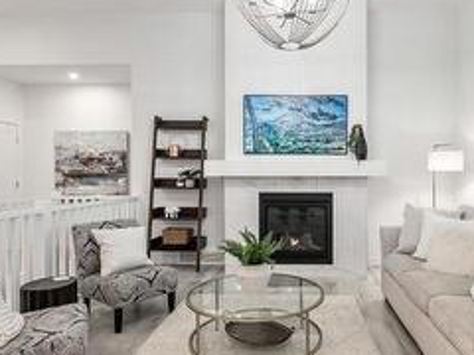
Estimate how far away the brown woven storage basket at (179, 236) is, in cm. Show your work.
Edges: (161, 236), (193, 236)
Physical span ≈ 38.8 cm
Apparent span = 193 − 161 = 32 px
Focal length ≈ 410 px
Depth = focal length × physical span / apparent span = 410 × 38.8 / 32 = 497.1 cm
